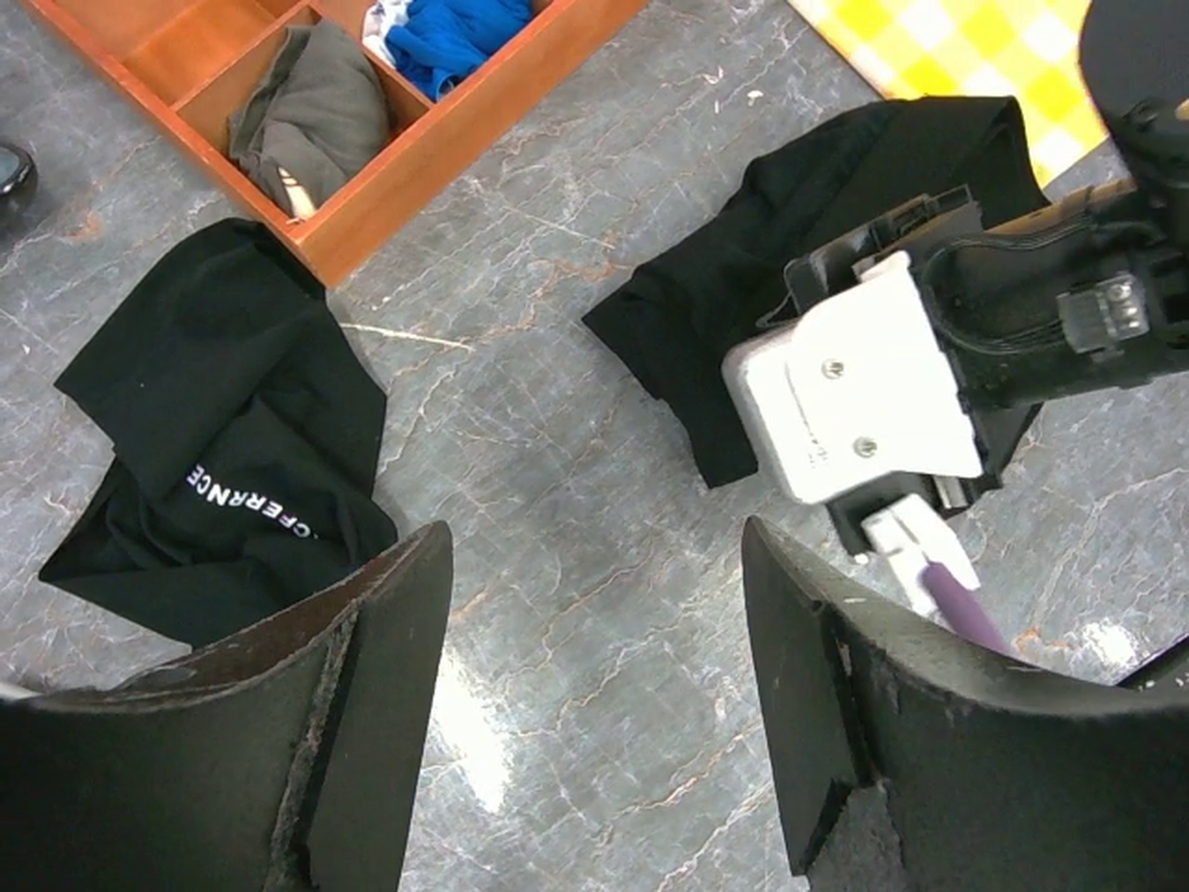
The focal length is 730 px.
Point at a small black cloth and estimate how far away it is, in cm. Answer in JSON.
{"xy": [233, 398], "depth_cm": 31.1}
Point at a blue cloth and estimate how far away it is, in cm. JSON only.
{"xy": [448, 38], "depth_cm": 33.1}
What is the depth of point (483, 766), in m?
0.317
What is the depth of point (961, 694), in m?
0.065
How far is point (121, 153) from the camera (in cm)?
36.6
